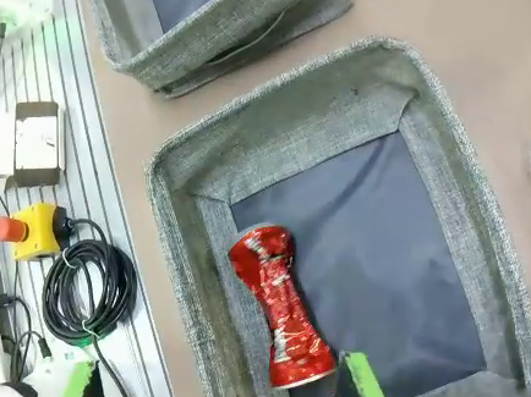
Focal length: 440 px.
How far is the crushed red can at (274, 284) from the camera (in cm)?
32.9
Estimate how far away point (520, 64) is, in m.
0.289
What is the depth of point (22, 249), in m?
0.625
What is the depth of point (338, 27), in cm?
36.5
